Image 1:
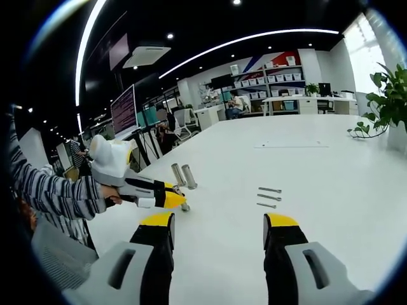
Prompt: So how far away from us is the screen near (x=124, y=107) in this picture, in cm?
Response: 63.0

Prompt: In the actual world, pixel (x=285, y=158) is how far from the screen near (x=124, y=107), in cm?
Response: 83.2

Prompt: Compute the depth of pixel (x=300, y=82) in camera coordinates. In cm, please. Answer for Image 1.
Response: 351.1

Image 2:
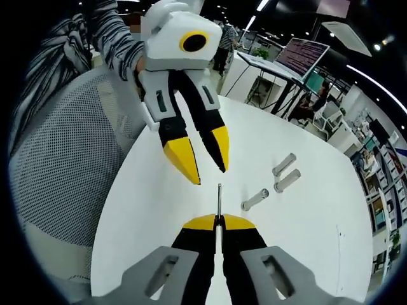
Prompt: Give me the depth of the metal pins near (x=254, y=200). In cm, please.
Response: 18.9

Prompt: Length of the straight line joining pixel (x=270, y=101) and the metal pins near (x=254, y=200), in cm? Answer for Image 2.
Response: 213.9

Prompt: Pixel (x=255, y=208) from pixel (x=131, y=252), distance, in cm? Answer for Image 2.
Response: 21.7

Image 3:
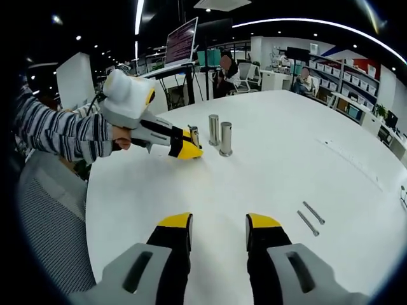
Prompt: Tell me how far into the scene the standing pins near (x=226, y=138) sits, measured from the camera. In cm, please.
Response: 23.9

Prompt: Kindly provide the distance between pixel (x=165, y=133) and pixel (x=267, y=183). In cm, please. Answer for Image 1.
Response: 249.2

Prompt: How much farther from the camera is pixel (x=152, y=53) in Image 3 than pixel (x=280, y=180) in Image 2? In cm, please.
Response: 345.7

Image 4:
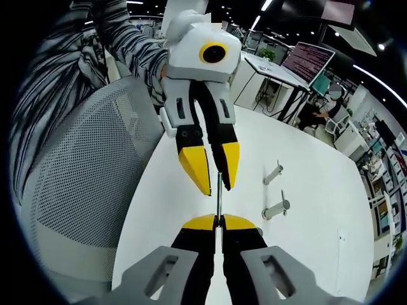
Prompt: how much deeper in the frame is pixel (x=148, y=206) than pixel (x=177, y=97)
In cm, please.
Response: 8.4

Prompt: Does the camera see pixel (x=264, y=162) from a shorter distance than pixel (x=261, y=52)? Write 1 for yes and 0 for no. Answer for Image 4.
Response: 1

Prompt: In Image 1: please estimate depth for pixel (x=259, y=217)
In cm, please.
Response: 21.0

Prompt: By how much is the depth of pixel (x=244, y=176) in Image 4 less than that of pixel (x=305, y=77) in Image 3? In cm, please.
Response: 233.3

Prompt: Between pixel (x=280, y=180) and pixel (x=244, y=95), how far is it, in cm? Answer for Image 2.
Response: 183.5

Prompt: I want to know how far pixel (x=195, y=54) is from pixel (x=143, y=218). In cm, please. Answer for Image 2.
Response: 22.0

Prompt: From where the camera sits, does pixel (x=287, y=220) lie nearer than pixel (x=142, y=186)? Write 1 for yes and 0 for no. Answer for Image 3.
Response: 1

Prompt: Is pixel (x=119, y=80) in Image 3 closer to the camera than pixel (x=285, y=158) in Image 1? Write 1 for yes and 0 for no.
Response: 1

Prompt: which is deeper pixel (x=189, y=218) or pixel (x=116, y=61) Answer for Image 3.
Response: pixel (x=116, y=61)

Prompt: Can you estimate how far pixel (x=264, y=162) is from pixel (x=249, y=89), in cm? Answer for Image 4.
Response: 176.0

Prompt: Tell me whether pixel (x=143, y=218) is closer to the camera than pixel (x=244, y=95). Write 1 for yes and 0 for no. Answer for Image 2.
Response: 1

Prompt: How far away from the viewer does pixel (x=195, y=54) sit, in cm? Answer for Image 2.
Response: 10.8

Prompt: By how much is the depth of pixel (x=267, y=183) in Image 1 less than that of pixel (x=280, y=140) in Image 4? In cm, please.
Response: 12.8

